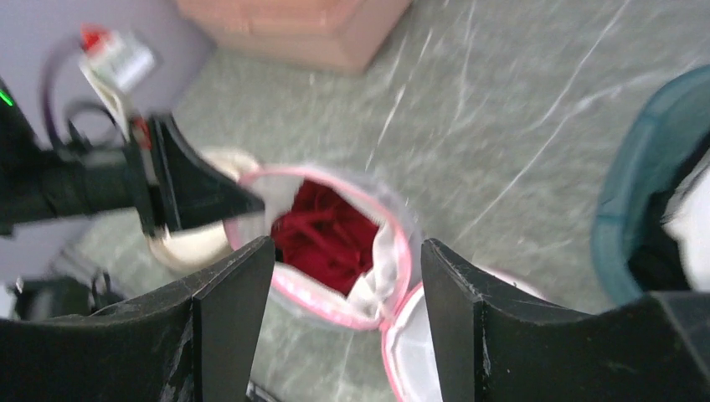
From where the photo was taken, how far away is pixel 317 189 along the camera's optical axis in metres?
0.356

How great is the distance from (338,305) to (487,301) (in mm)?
252

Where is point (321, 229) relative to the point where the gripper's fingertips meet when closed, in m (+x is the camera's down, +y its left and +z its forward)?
(0.010, 0.033, 0.207)

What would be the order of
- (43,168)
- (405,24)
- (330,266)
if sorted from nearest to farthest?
1. (43,168)
2. (330,266)
3. (405,24)

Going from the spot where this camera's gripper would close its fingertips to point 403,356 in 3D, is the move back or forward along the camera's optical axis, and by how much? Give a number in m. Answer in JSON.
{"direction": "forward", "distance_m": 0.163}

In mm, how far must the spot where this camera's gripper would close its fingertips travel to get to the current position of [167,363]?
88

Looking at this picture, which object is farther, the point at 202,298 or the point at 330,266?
the point at 330,266

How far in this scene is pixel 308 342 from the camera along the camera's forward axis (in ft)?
1.336

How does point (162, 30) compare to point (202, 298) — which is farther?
point (162, 30)

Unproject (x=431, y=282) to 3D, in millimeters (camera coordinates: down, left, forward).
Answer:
(29, -24, 126)

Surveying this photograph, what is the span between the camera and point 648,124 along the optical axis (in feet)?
0.956

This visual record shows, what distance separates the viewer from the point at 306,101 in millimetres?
598

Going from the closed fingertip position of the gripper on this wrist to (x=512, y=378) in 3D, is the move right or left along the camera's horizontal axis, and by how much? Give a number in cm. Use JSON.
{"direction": "right", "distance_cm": 3.1}

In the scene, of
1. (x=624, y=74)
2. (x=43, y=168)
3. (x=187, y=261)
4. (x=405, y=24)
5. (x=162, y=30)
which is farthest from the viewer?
(x=162, y=30)

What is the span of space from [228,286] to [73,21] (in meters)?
0.750

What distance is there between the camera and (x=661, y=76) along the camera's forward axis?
0.391m

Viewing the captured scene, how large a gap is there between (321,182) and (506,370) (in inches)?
11.28

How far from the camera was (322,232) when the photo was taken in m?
0.355

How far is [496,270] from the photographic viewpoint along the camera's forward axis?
1.199 feet

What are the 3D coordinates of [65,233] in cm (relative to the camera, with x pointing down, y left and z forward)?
(6.4, 56.1, 68.1)

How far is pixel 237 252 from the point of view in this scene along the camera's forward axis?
12.2 cm

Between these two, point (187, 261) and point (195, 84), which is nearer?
point (187, 261)

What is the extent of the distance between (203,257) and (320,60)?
1.145 feet

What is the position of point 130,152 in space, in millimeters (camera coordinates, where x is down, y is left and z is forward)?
(-35, 170, 264)

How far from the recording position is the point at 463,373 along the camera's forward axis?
0.290 feet

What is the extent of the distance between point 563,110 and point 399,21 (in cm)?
31.7

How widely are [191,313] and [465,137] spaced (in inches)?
16.55
